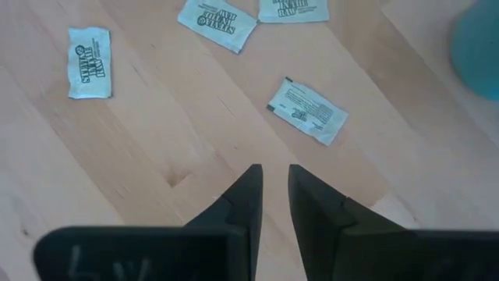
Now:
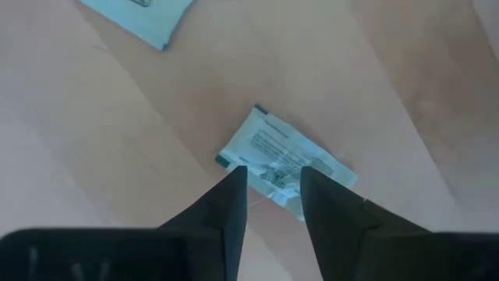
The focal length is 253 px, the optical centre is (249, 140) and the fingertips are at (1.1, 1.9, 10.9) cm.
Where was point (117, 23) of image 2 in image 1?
[217, 42]
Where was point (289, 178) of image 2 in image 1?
[308, 115]
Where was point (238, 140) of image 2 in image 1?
[278, 95]
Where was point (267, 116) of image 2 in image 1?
[292, 83]
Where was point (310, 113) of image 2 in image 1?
[316, 80]
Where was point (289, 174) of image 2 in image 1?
[308, 113]
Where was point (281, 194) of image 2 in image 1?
[305, 125]
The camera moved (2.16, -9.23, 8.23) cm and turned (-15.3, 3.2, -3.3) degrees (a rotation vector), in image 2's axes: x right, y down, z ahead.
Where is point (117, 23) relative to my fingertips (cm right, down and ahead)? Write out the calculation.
In image 1: (217, 42)
Lens distortion: small
With the camera's turn undone = (217, 42) rotated by (15.3, -3.2, 3.3) degrees = (205, -51)
Parallax in x = 205 − 117 = 88 px
Pixels from centre = 205 − 249 = -44 px
Depth = (focal length × move right − pixels from centre × move ahead) / parallax = (253 × 2.16 − (-44) × 8.23) / 88 = (546.48 − (-362.12)) / 88 = 908.6 / 88 = 10.3 cm
Right of the camera = (x − centre x) × depth / focal length = (117 − 249) × 10.3 / 253 = -5.4 cm
Down from the camera = (y − centre y) × depth / focal length = (23 − 140) × 10.3 / 253 = -4.8 cm
Offset = (right, down, depth) − fingertips = (-5.4, -4.8, 10.3) − (1.1, 1.9, 10.9) = (-6.5, -6.7, -0.6) cm
Would closing now pinch that exact spot? no
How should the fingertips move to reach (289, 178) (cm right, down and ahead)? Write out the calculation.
In image 1: (308, 115)
Lens distortion: small
With the camera's turn undone = (308, 115) rotated by (15.3, -3.2, 3.3) degrees = (300, 47)
Parallax in y = 47 − 178 = -131 px
Pixels from centre = 47 − 140 = -93 px
Depth = (focal length × move down − pixels from centre × move ahead) / parallax = (253 × (-9.23) − (-93) × 8.23) / (-131) = (-2335.19 − (-765.39)) / (-131) = -1569.8 / (-131) = 12.0 cm
Right of the camera = (x − centre x) × depth / focal length = (289 − 249) × 12.0 / 253 = 1.9 cm
Down from the camera = (y − centre y) × depth / focal length = (178 − 140) × 12.0 / 253 = 1.8 cm
Offset = (right, down, depth) − fingertips = (1.9, 1.8, 12.0) − (1.1, 1.9, 10.9) = (0.8, -0.1, 1.1) cm
Would closing now pinch that exact spot? maybe
